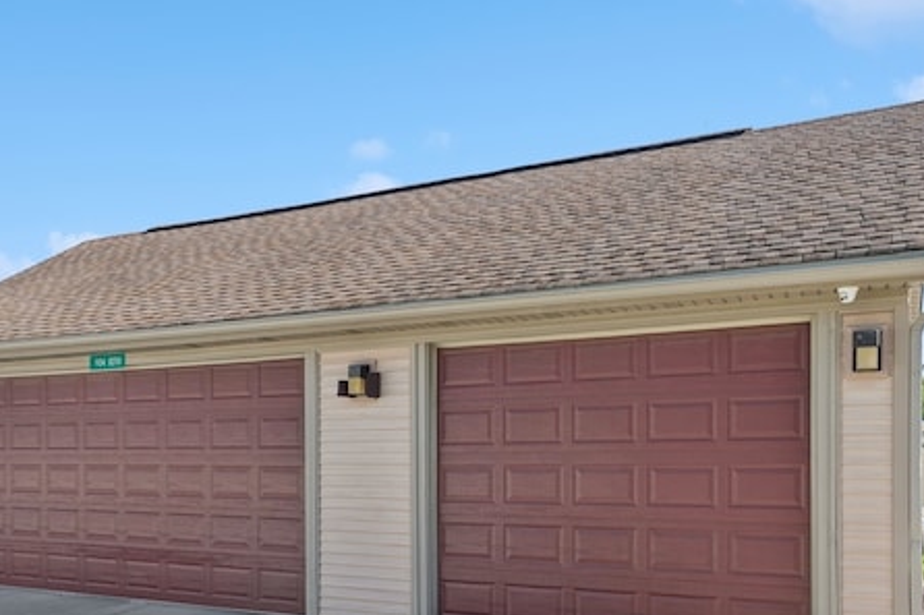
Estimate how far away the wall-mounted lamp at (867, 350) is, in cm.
555.1
